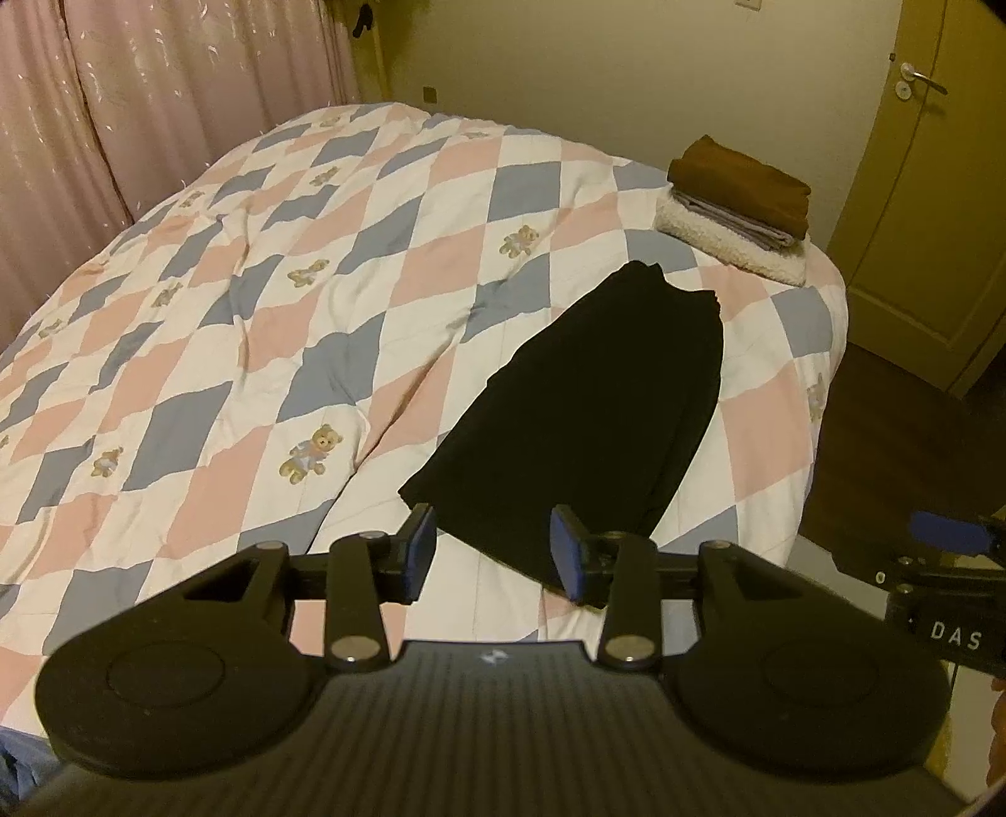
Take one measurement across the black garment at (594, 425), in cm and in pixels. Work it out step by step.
Actual size ≈ 23.2 cm
Edges: (511, 359), (675, 491)
Size in pixels = √((675 − 511)² + (491 − 359)²) = 211 px
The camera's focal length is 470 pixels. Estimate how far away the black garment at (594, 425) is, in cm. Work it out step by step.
Depth = focal length × actual size / size in pixels = 470 × 23.2 / 211 = 51.7 cm
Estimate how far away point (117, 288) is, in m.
0.746
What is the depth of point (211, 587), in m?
0.072
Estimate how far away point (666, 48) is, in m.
1.273
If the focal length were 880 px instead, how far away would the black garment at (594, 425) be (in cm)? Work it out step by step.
Depth = focal length × actual size / size in pixels = 880 × 23.2 / 211 = 96.8 cm
